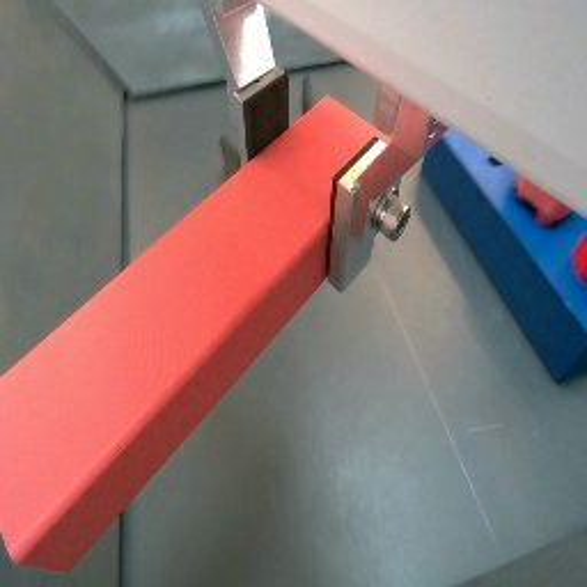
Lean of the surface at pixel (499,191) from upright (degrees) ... 90°
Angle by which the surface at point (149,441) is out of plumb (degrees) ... 0°
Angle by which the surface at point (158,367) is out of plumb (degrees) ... 87°
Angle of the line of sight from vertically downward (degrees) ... 38°
